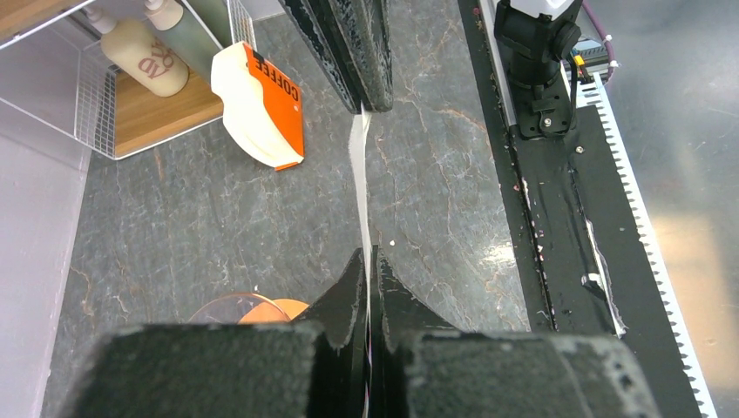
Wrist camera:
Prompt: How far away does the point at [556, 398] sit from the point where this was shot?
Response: 3.0 cm or so.

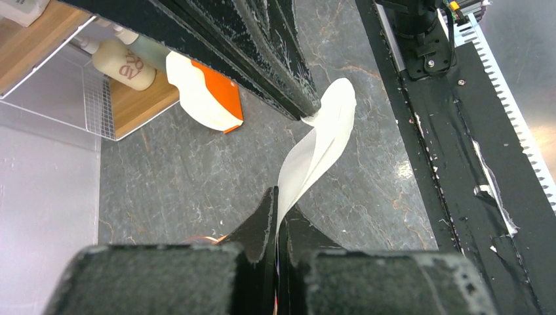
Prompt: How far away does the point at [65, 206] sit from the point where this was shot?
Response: 63.7 cm or so.

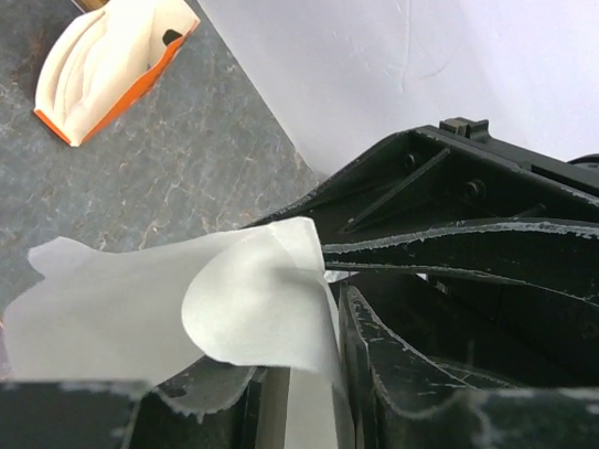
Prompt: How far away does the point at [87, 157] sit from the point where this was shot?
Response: 51.1 cm or so.

